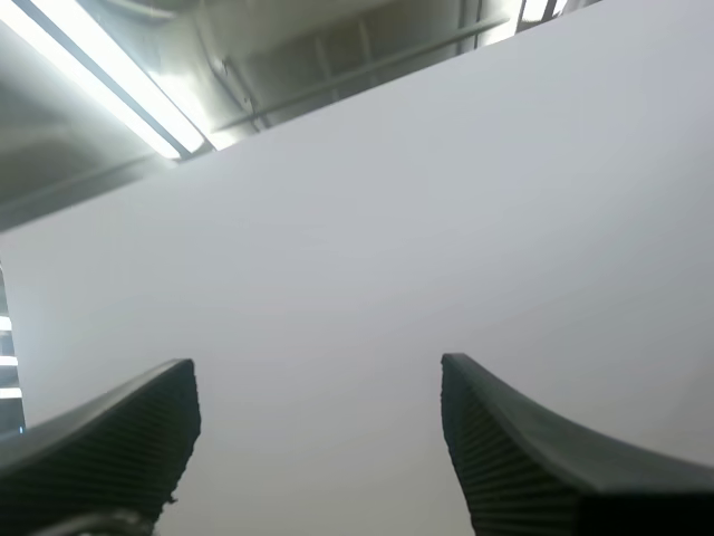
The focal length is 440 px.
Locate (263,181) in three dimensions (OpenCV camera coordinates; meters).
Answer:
(-0.150, -0.127, 0.645)

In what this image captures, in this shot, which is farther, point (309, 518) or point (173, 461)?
point (309, 518)

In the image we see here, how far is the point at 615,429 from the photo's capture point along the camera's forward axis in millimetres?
476

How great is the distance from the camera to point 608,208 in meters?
0.508

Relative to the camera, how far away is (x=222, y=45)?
197.4 centimetres

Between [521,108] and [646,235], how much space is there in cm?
21.3

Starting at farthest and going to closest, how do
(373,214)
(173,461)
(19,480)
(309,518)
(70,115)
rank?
(70,115), (373,214), (309,518), (173,461), (19,480)

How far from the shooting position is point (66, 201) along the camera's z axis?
2.812 meters

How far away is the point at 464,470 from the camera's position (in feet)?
0.326

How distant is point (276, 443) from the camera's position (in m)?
0.521

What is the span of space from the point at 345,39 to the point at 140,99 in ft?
3.303

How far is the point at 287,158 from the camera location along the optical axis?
644mm

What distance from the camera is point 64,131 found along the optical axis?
2269 mm

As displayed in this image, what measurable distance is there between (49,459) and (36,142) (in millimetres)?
2881

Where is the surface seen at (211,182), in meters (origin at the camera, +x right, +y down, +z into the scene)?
(-0.235, -0.129, 0.662)

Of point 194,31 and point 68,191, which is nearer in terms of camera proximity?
point 194,31

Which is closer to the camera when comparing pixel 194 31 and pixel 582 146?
pixel 582 146

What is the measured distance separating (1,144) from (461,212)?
105.47 inches

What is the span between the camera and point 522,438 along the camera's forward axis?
0.066 metres

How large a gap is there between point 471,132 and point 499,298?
21.9 centimetres

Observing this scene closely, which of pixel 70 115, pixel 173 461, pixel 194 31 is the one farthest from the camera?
pixel 70 115

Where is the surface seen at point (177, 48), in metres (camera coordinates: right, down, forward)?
(-0.845, -0.985, 1.941)

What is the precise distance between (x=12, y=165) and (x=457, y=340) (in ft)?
9.380
